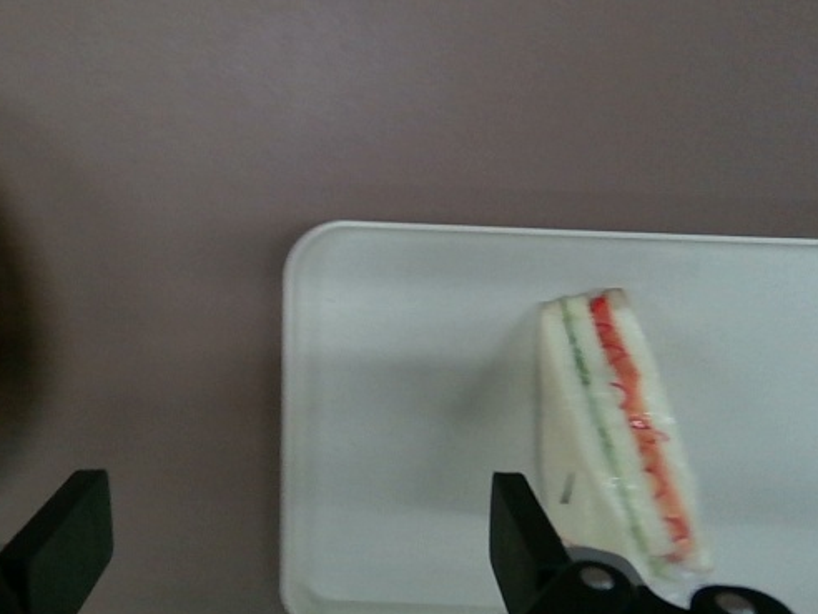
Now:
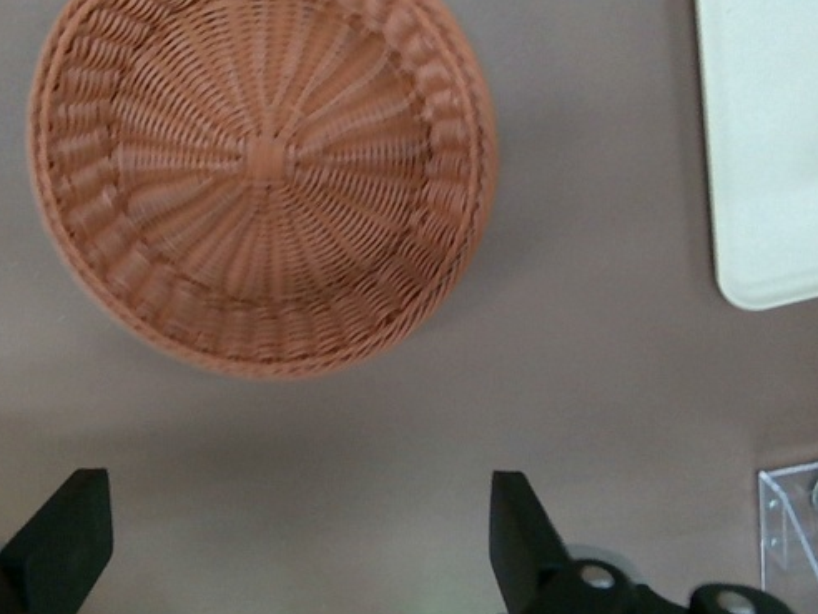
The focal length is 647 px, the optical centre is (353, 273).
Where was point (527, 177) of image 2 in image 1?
[87, 410]
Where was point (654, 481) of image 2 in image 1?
out of view
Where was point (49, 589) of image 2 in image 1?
on the gripper
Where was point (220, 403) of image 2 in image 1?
out of view
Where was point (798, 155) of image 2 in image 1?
[394, 475]
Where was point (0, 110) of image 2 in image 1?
out of view
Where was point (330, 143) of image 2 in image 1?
out of view
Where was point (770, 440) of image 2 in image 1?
out of view
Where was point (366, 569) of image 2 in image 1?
out of view
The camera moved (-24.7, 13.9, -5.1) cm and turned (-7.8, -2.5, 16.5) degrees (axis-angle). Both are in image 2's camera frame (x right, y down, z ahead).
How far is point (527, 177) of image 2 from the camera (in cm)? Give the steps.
Same point in image 1: (87, 410)
Lens distortion: small
Without the rotation = (87, 410) rotated by (7.8, 2.5, -16.5) degrees = (161, 382)
Disparity in x = 161 − 527 = -366 px
Pixels from centre = 161 − 353 = -192 px
Depth = (focal length × move right − pixels from centre × move ahead) / disparity = (647 × (-24.7) − (-192) × (-5.1)) / (-366) = (-15980.9 − 979.2) / (-366) = -16960.1 / (-366) = 46.3 cm
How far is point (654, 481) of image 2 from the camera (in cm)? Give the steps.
Same point in image 1: out of view, so can't triangulate
Depth by eye ≈ 55.0 cm
